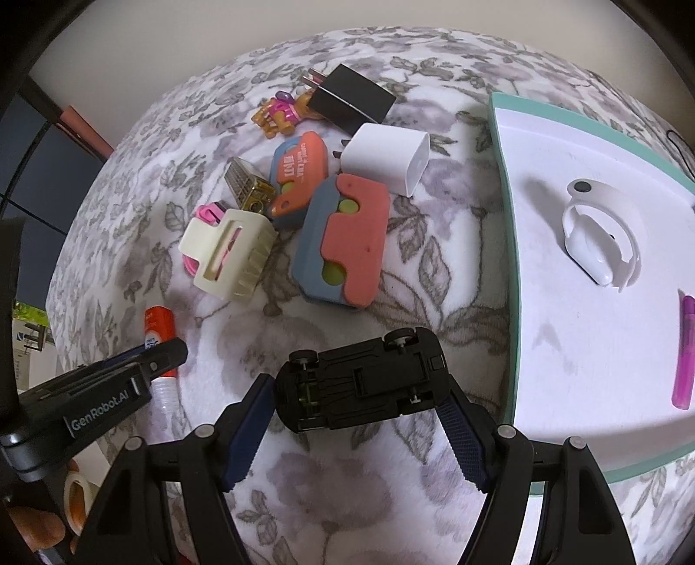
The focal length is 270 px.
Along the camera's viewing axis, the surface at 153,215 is 21.3 cm out.
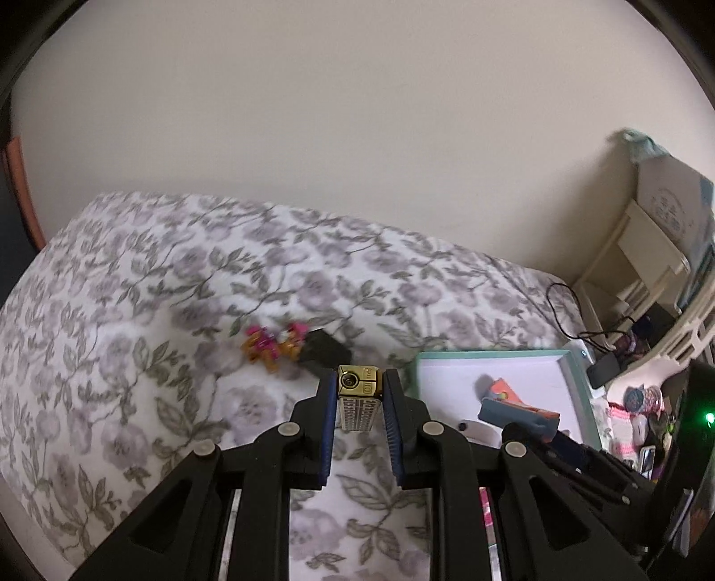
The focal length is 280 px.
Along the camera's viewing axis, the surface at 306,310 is 34.3 cm out.
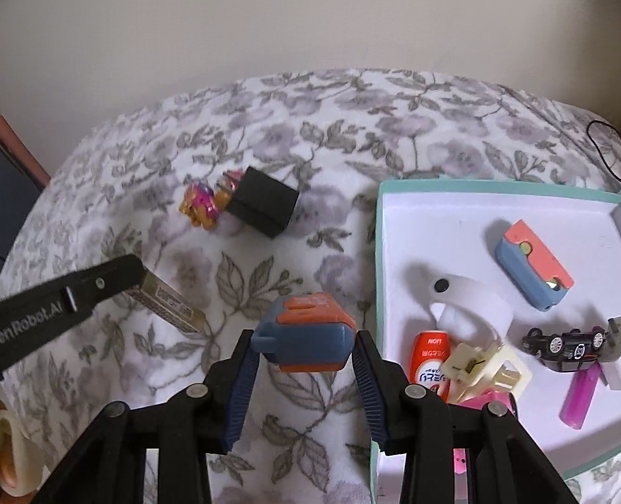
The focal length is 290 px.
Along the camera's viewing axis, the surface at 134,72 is 46.3 cm out.
